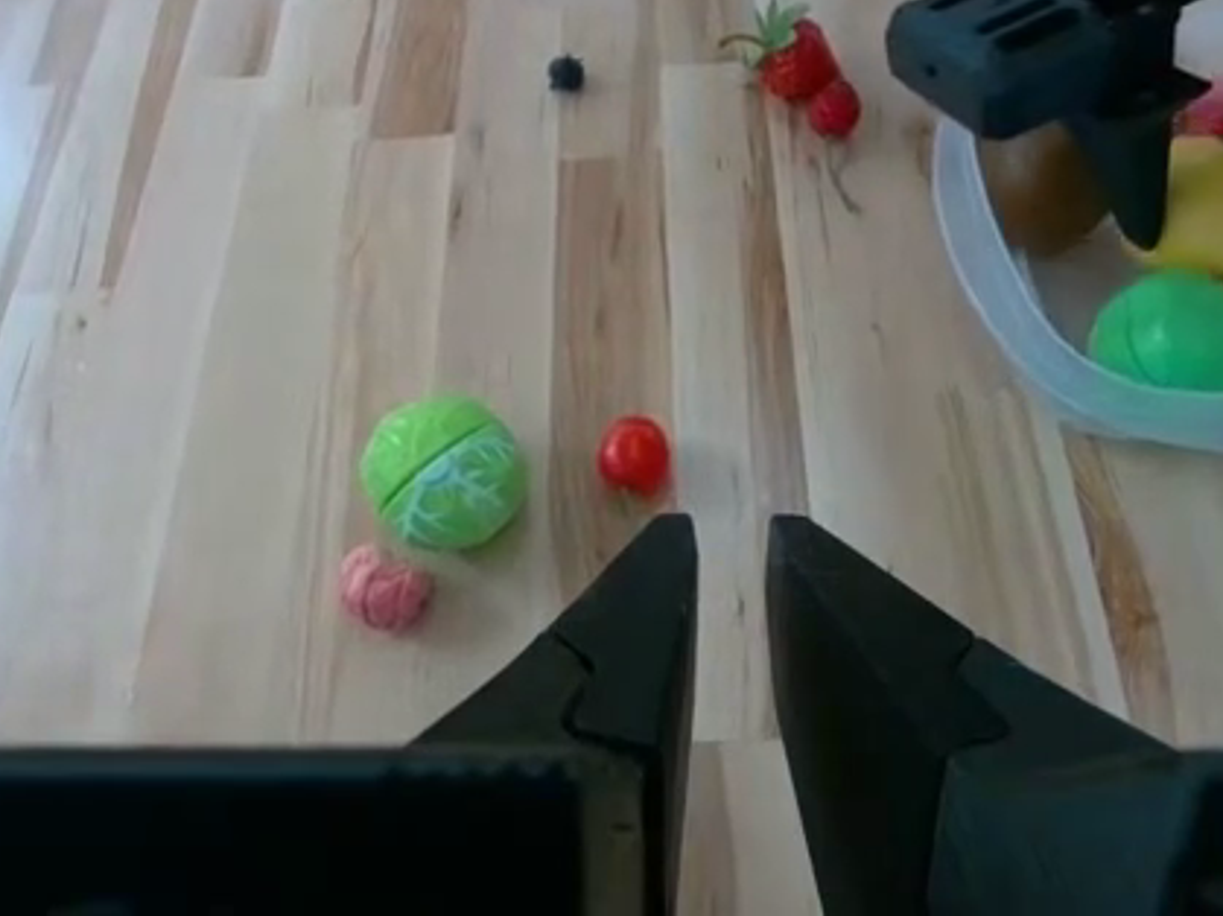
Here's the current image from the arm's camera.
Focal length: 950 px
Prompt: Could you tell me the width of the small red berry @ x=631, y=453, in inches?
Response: I'd say 1 inch.

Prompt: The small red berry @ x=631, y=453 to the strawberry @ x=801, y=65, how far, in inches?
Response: Just about 7 inches.

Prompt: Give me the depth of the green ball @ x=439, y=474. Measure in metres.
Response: The camera is 0.28 metres from the green ball @ x=439, y=474.

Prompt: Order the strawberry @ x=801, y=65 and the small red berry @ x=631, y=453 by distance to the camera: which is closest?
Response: The small red berry is nearer the lens.

